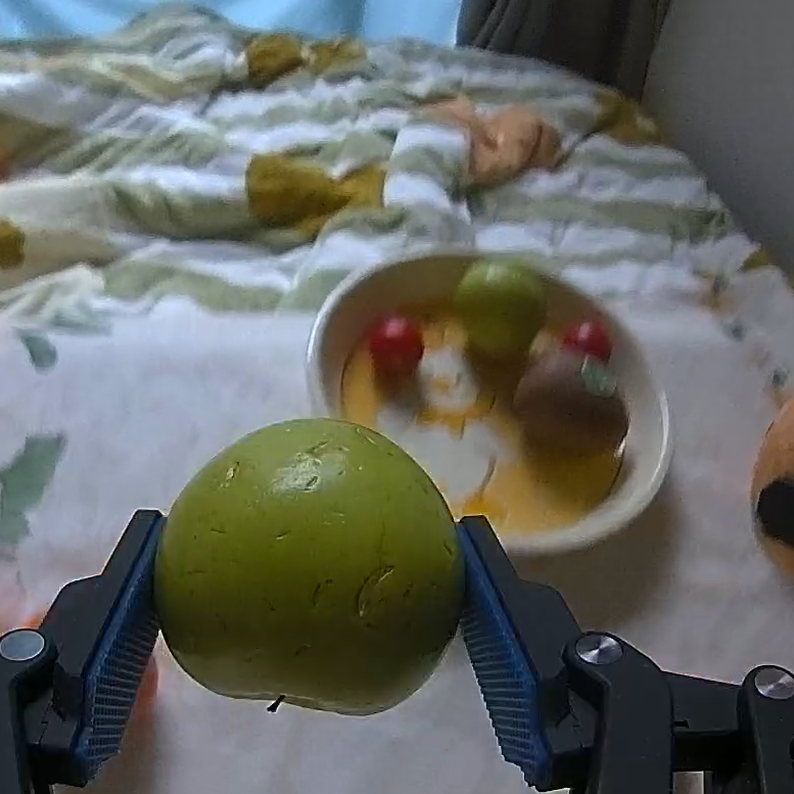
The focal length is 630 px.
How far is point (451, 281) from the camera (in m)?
0.379
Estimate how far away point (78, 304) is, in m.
0.627
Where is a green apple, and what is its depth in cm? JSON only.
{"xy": [308, 564], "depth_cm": 8.4}
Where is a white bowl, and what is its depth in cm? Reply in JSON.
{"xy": [650, 477], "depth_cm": 27.5}
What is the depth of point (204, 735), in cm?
21.9
